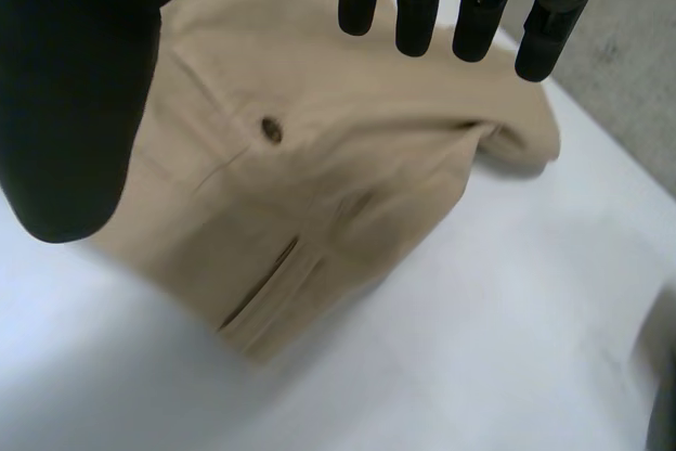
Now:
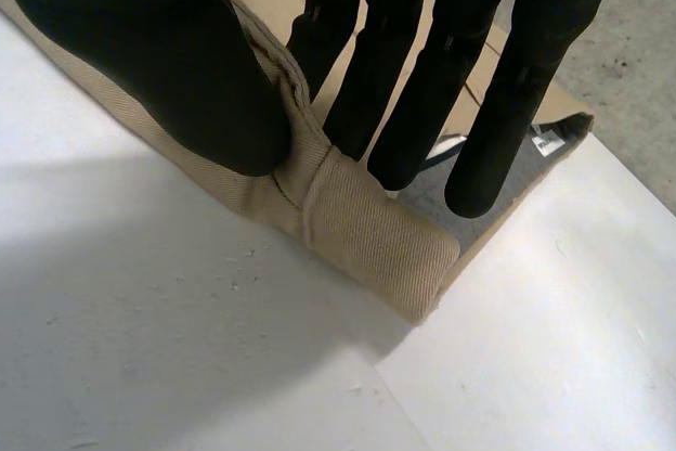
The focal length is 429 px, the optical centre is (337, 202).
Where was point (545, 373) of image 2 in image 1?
[504, 344]
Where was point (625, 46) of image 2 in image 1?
[615, 34]
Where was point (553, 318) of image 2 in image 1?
[514, 306]
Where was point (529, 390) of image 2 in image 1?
[491, 356]
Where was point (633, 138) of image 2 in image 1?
[622, 116]
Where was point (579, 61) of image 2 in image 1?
[574, 48]
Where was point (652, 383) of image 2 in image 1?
[586, 341]
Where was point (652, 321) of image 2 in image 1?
[599, 294]
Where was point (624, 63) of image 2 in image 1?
[614, 49]
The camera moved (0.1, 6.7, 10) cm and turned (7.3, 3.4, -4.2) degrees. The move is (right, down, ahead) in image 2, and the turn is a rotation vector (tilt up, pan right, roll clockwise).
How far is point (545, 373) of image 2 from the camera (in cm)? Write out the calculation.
In image 1: (504, 344)
Lens distortion: small
Corrected for the turn = (504, 344) rotated by (-7.3, -3.4, 4.2) degrees = (470, 415)
Disparity in x = 470 − 545 = -75 px
Pixels from centre = 470 − 337 = 133 px
Depth = (focal length × move right − pixels from centre × move ahead) ÷ disparity = (429 × 0.1 − 133 × 10) ÷ (-75) = (42.9 − 1330) ÷ (-75) = -1287.1 ÷ (-75) = 17.2 cm
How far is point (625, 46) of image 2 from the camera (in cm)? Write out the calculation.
In image 1: (615, 34)
Lens distortion: small
Corrected for the turn = (615, 34) rotated by (-7.3, -3.4, 4.2) degrees = (580, 117)
Disparity in y = 117 − 46 = 71 px
Pixels from centre = 117 − 202 = -85 px
Depth = (focal length × move down − pixels from centre × move ahead) ÷ disparity = (429 × 6.7 − (-85) × 10) ÷ 71 = (2874.3 − (-850)) ÷ 71 = 3724.3 ÷ 71 = 52.5 cm
